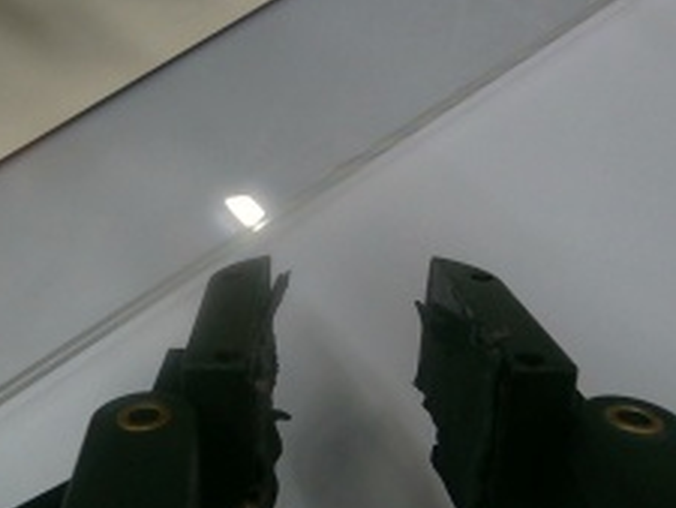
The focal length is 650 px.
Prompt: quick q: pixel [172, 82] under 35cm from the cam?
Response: yes

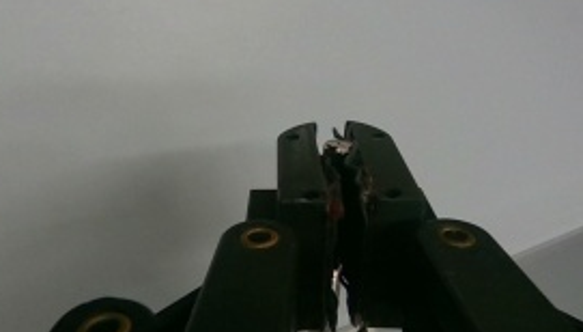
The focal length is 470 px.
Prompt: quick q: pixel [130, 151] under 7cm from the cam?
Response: no

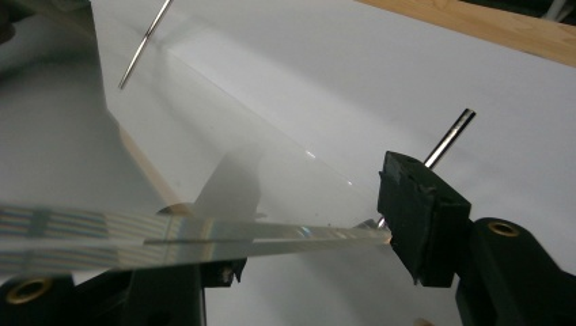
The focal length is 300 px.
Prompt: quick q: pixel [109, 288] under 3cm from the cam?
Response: no

